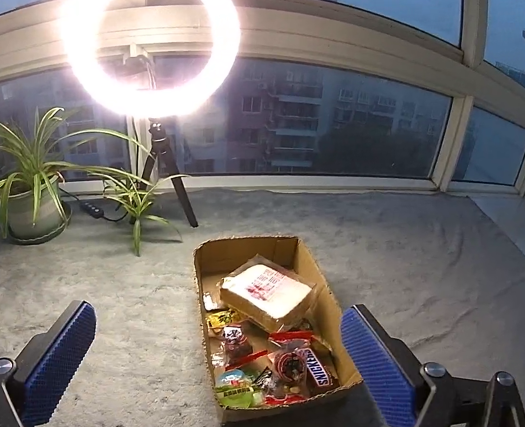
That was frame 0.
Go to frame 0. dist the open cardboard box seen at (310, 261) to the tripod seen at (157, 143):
13 in
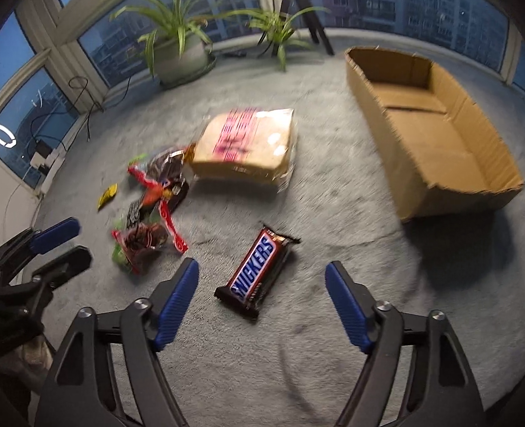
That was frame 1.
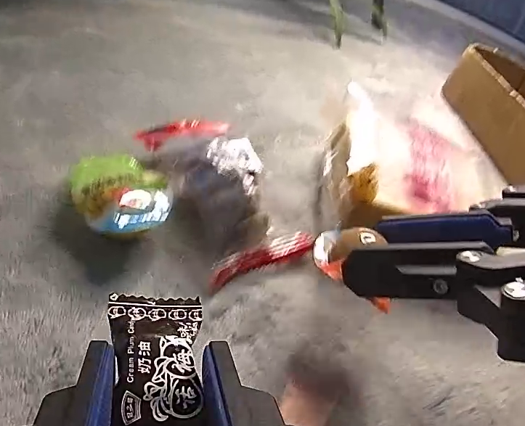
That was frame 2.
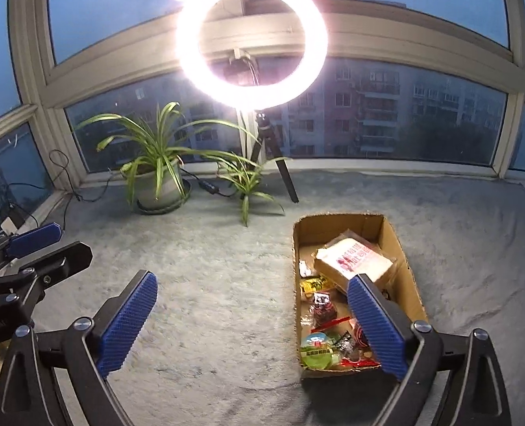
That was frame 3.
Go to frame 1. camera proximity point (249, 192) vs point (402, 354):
point (402, 354)
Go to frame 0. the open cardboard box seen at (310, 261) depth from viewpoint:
17 in
